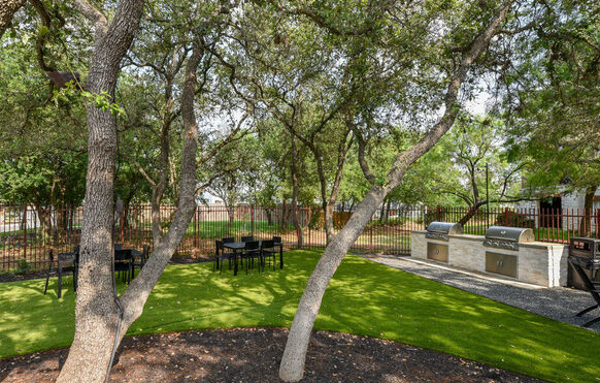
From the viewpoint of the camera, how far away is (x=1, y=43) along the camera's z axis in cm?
1026

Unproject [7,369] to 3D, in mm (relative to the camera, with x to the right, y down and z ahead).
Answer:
(-3942, 2390, 3860)

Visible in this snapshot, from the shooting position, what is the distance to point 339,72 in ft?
30.4

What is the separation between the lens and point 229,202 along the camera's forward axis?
32.6 metres

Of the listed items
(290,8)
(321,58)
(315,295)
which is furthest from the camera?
(321,58)

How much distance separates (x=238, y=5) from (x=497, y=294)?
925 cm

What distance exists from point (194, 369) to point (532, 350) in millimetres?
4994

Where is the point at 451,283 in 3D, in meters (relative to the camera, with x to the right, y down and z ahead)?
(4.42, 2.70, 9.05)

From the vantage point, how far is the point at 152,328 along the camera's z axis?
5259 mm

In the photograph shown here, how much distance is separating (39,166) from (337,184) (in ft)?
48.4

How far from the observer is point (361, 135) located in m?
7.94

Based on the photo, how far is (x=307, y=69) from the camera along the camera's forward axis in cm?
814

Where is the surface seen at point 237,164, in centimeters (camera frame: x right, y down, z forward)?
(-363, -154, 1737)

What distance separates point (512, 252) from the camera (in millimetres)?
9396

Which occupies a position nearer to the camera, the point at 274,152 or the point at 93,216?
the point at 93,216

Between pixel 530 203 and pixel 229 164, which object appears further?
pixel 530 203

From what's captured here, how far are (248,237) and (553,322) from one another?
30.1 feet

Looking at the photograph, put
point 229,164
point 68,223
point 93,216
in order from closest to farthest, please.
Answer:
point 93,216 → point 68,223 → point 229,164

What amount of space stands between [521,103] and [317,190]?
20.0 metres

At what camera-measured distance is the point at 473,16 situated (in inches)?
284

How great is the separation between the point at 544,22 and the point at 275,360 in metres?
8.36

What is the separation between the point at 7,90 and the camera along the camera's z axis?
10196 millimetres

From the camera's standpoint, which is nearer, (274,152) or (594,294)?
(594,294)
